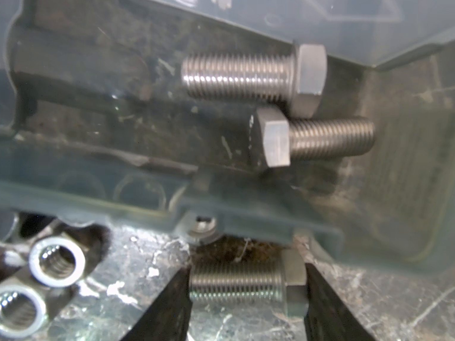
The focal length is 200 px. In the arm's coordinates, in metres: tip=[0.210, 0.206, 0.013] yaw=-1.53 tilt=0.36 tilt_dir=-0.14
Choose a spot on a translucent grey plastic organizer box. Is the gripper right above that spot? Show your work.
Translucent grey plastic organizer box: pixel (90, 141)
Where the gripper would land: (244, 275)
Gap right in the image ~ -0.065 m
Gap up in the image ~ 0.059 m
Image right, in the arm's axes = (cos(yaw), sin(yaw)) = (cos(-1.53), sin(-1.53)) = (0.041, -0.999)
Image up, in the arm's axes = (-sin(yaw), cos(yaw)) = (0.999, 0.041)
Move = gap right * image right + gap up * image up = -0.065 * (0.041, -0.999) + 0.059 * (0.999, 0.041) = (0.056, 0.067) m
New position = tip + move = (0.210, 0.206) + (0.056, 0.067) = (0.266, 0.273) m
Length of the move = sqrt(0.056**2 + 0.067**2) = 0.087 m
Lined up (within 0.02 m)? 0.087 >= 0.02, so no
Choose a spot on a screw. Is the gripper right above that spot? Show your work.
Screw: pixel (274, 78)
Where the gripper would land: (244, 275)
Gap right in the image ~ 0.010 m
Gap up in the image ~ 0.080 m
Image right, in the arm's axes = (cos(yaw), sin(yaw)) = (cos(-1.53), sin(-1.53)) = (0.041, -0.999)
Image up, in the arm's axes = (-sin(yaw), cos(yaw)) = (0.999, 0.041)
Move = gap right * image right + gap up * image up = 0.010 * (0.041, -0.999) + 0.080 * (0.999, 0.041) = (0.080, -0.007) m
New position = tip + move = (0.210, 0.206) + (0.080, -0.007) = (0.290, 0.199) m
Length of the move = sqrt(0.080**2 + (-0.007)**2) = 0.080 m
Lined up (within 0.02 m)? 0.080 >= 0.02, so no
